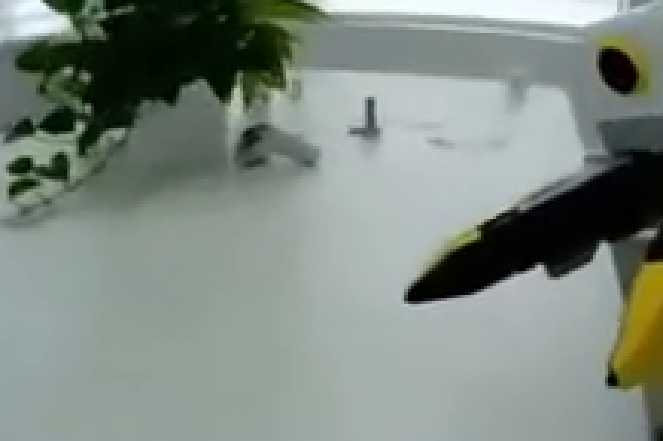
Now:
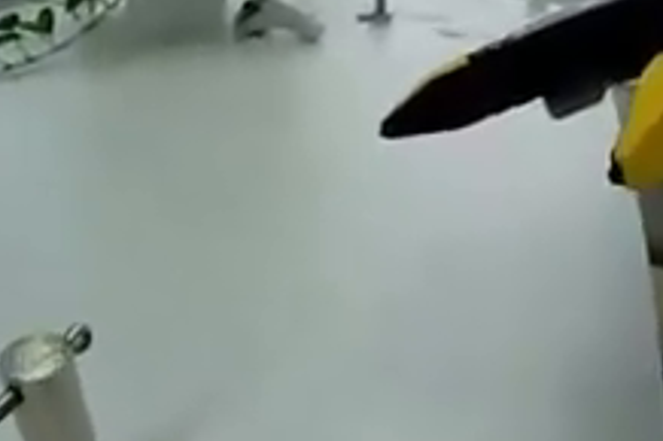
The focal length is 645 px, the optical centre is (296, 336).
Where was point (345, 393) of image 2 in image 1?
out of view
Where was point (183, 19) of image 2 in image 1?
[185, 150]
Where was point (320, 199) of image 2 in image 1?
[350, 357]
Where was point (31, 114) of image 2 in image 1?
[61, 267]
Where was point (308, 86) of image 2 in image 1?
[312, 217]
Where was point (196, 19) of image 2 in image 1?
[197, 149]
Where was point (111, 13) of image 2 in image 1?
[118, 152]
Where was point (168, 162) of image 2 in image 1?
[206, 325]
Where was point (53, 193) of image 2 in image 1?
[105, 362]
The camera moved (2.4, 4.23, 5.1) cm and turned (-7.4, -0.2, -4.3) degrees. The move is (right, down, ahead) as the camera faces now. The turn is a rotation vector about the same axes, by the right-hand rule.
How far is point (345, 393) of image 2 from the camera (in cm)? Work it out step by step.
In image 1: out of view, so can't triangulate
Depth ≈ 23.7 cm
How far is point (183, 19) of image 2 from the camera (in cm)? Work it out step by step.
In image 1: (185, 150)
Lens distortion: too large to triangulate
Depth ≈ 77.5 cm
